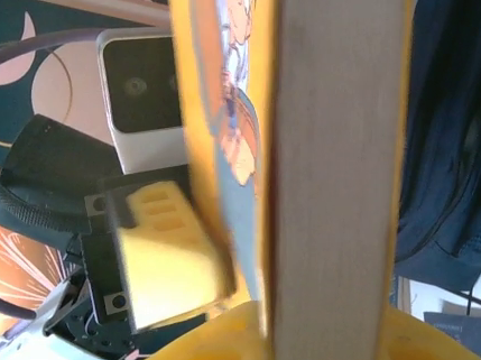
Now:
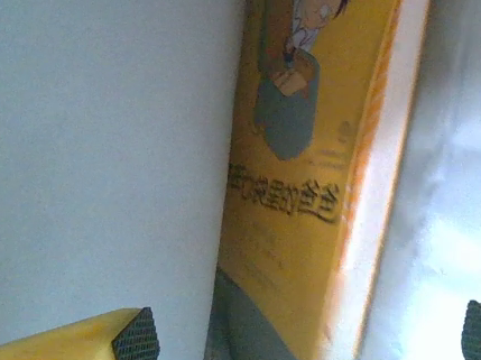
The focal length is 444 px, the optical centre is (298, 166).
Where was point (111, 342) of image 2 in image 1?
on the gripper
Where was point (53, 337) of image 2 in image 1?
on the gripper
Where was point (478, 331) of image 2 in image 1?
on the gripper
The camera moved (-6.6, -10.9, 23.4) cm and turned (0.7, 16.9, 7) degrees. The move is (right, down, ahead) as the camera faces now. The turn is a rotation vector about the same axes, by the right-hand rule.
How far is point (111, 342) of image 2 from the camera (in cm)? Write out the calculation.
In image 1: it moves with the camera, so can't triangulate
Depth by eye: about 7.5 cm
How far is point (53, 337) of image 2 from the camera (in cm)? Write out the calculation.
In image 1: it moves with the camera, so can't triangulate
Depth by eye: about 7.6 cm
